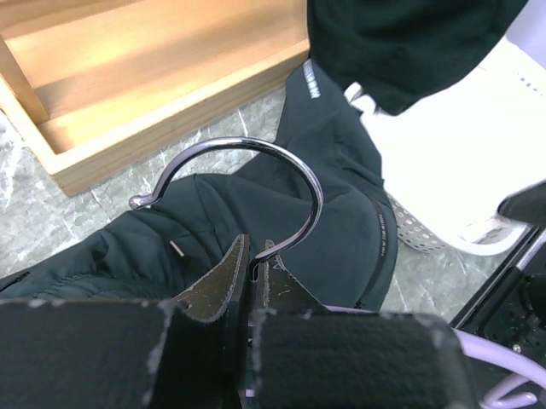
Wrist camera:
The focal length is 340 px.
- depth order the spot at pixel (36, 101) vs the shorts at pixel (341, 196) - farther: The spot at pixel (36, 101)
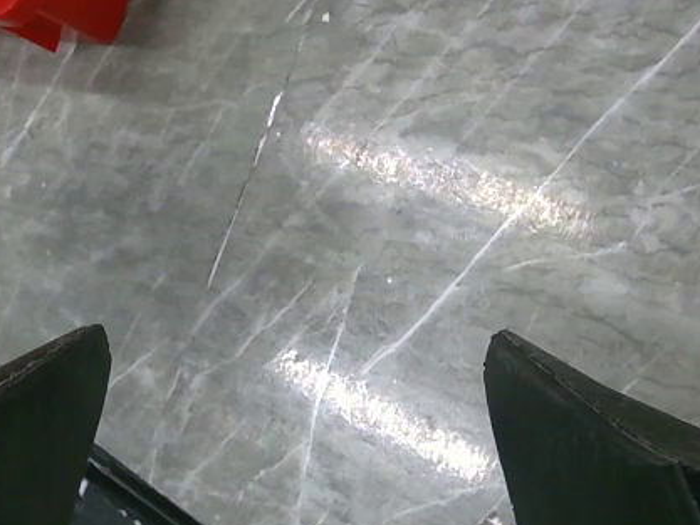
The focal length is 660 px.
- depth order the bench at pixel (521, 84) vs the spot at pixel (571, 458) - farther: The bench at pixel (521, 84)
